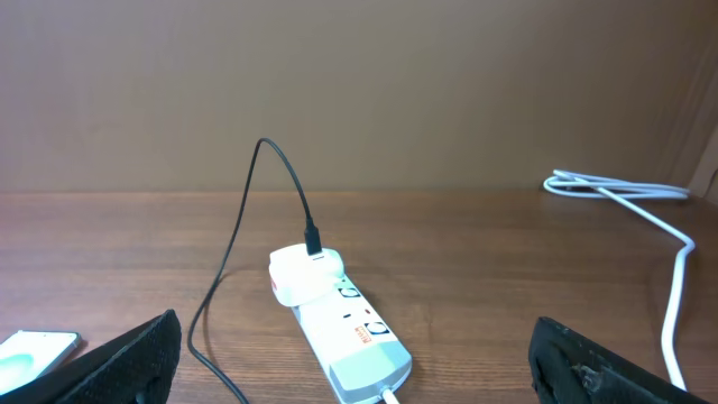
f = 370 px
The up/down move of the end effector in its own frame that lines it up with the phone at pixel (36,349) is 181 millimetres down.
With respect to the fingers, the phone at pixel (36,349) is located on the left.
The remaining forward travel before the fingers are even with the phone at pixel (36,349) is 162 millimetres.
